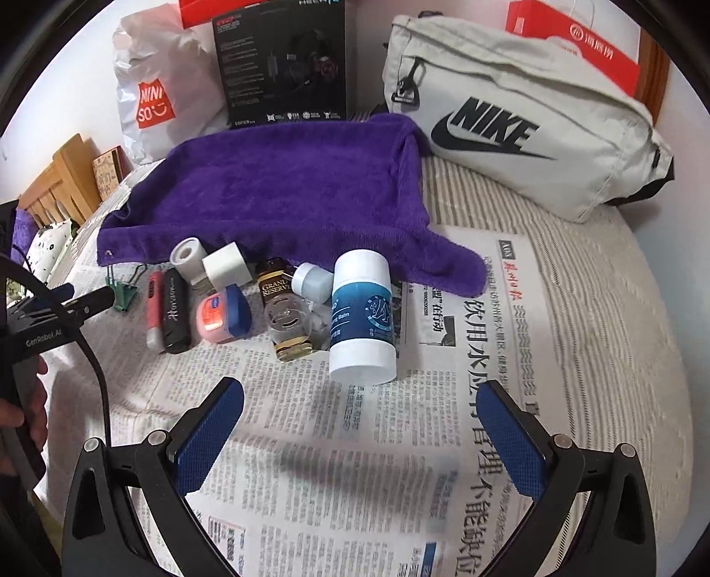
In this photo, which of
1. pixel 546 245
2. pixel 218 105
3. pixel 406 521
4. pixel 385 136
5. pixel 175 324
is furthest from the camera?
pixel 218 105

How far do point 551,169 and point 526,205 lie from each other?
56 millimetres

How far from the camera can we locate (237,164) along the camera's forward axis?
0.961ft

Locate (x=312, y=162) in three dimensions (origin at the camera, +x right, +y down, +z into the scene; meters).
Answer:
(-0.056, -0.160, 0.282)

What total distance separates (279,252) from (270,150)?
204 mm

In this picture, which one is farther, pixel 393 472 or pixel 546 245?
pixel 546 245

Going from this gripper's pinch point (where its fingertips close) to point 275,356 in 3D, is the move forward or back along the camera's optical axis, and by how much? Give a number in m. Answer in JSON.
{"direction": "forward", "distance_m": 0.035}

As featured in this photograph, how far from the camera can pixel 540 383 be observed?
0.482 feet

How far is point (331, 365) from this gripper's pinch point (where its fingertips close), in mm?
18

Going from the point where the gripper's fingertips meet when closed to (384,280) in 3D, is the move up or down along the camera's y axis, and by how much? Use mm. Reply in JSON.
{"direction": "up", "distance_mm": 49}

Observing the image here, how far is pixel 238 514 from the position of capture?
0.343 ft

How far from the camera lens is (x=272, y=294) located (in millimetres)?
178

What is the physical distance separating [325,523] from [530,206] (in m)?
0.345

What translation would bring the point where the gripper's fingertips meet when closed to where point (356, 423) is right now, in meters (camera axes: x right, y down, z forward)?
(-0.004, 0.029, 0.010)

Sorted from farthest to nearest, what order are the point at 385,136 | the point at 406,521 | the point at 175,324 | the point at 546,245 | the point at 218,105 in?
the point at 218,105 → the point at 385,136 → the point at 546,245 → the point at 175,324 → the point at 406,521

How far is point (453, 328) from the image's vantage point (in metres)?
0.172

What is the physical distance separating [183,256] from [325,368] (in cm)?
14.0

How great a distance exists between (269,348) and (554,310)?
215mm

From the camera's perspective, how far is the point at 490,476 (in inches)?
4.55

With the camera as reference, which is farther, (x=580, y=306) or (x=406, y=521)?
(x=580, y=306)

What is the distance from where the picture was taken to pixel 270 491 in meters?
0.114

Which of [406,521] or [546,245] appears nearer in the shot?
[406,521]

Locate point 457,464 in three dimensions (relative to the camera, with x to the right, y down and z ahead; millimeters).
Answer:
(51, 86, 120)

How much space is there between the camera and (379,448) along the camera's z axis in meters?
0.128

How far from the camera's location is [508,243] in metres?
0.205

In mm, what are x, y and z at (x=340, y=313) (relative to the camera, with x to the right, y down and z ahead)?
(-11, 6, 146)

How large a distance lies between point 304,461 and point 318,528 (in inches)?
1.56
